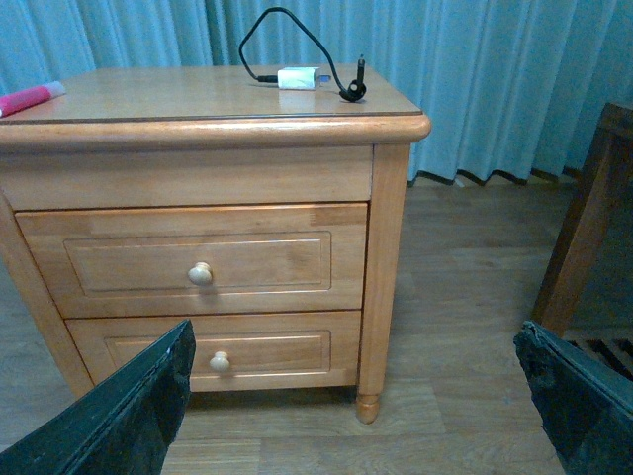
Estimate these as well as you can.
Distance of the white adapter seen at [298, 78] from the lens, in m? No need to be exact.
0.48 m
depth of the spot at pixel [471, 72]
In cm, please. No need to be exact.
132 cm
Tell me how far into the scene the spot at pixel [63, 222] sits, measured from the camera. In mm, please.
415 mm
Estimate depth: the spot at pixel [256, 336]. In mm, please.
514 mm
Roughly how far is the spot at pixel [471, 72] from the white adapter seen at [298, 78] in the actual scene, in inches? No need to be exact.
42 in
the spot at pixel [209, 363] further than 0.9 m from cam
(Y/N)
N
